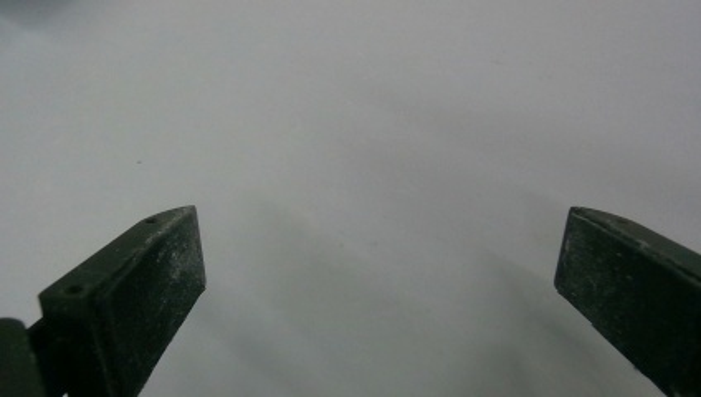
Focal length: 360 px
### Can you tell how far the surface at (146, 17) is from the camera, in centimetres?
18.3

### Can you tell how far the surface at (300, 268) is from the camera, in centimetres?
11.3

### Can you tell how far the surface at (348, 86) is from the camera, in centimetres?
14.8

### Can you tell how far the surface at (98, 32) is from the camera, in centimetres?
18.1

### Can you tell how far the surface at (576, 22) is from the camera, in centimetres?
15.3

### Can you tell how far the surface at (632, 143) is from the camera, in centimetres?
12.4

